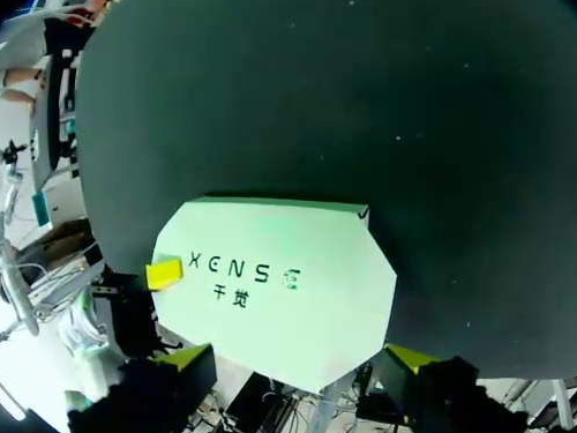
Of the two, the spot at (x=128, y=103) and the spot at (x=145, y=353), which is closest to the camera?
spot at (x=145, y=353)
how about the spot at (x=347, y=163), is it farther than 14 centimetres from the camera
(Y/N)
Y
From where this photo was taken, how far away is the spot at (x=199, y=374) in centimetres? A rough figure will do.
8
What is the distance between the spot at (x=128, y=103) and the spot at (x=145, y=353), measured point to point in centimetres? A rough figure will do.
40
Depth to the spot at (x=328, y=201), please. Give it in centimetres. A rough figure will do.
23
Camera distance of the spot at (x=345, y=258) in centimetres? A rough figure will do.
18
